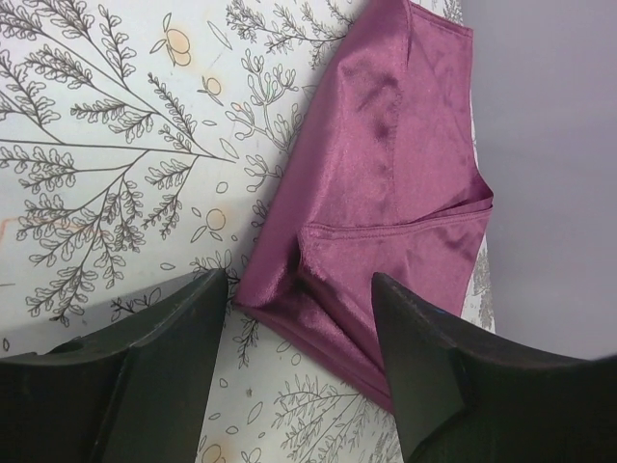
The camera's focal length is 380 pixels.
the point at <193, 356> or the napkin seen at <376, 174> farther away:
the napkin seen at <376, 174>
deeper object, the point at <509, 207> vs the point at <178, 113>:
the point at <509, 207>
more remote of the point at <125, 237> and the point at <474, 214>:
the point at <474, 214>
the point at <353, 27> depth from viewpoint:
22.1 cm
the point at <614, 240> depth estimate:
37.6 cm
